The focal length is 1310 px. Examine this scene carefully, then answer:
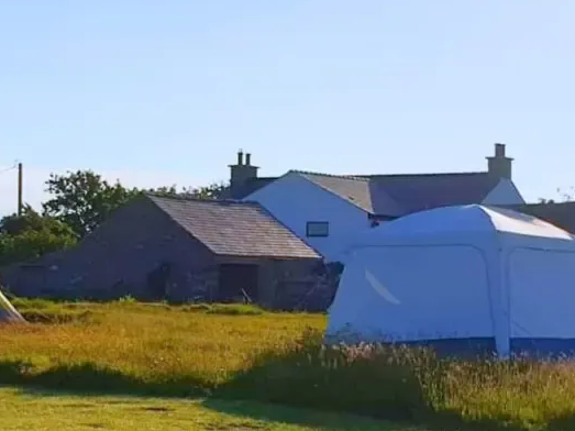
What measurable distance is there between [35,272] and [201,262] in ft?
21.2

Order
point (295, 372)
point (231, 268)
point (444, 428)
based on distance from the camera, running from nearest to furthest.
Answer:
point (444, 428) < point (295, 372) < point (231, 268)

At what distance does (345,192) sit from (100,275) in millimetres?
15420

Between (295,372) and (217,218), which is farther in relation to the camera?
(217,218)

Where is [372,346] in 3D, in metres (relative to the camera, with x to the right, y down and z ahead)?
(0.91, 1.43, 14.30)

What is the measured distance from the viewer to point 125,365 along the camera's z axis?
1402cm

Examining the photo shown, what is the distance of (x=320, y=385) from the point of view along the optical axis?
1240 centimetres

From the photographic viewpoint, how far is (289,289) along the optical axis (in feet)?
145

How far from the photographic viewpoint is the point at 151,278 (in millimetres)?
42855

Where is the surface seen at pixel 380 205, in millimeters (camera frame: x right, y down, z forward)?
(3966, -432, 56804)

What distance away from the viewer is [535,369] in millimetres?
12954

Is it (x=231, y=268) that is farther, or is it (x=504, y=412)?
(x=231, y=268)

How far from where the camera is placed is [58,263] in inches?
1753

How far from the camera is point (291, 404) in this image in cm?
1227

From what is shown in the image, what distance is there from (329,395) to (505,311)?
4335mm

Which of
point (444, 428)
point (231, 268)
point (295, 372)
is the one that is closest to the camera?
point (444, 428)

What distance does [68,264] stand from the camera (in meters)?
44.3

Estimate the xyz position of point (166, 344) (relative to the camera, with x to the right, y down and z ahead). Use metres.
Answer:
(-1.52, 1.62, 16.34)

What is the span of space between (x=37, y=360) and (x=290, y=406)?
3603 mm

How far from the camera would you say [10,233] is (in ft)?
183

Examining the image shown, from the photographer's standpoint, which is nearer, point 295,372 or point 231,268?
point 295,372

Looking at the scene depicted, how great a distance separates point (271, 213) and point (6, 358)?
39656 millimetres

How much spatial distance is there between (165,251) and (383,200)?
55.9ft
